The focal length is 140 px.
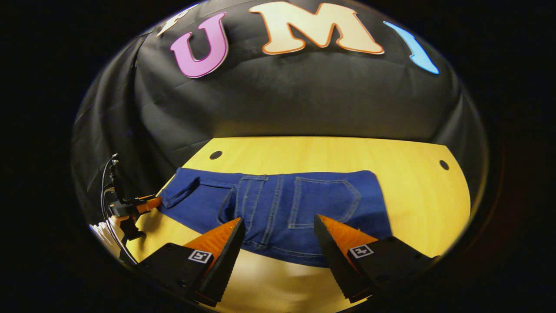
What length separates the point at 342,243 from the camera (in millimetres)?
82

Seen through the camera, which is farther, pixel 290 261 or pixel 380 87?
pixel 380 87

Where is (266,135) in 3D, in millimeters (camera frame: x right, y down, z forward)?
(-56, -122, 599)

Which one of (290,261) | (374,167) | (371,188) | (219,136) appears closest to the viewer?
(290,261)

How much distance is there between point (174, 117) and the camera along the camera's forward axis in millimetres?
582

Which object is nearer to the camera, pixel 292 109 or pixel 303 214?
pixel 303 214

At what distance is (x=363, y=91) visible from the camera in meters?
0.327

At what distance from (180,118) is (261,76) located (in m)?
0.530

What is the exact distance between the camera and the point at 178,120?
1.941 ft

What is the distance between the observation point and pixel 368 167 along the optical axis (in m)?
0.339

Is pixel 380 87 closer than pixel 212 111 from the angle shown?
Yes

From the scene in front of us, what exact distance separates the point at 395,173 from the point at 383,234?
236mm

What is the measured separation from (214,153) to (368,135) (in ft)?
2.156

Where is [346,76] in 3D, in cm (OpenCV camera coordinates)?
(20.3, -28.6, 31.0)

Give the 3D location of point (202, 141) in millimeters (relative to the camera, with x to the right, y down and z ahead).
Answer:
(-427, -119, 686)

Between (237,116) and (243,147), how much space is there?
0.153 m

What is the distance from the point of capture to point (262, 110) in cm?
49.0

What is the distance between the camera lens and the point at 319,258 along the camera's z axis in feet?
0.519

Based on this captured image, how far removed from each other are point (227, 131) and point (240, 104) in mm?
190

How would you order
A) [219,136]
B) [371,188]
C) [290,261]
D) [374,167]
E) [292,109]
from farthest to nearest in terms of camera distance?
[219,136] → [292,109] → [374,167] → [371,188] → [290,261]

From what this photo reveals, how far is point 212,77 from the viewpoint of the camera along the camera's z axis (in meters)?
0.400

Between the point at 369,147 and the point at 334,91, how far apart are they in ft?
0.804

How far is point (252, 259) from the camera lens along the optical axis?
0.189 m
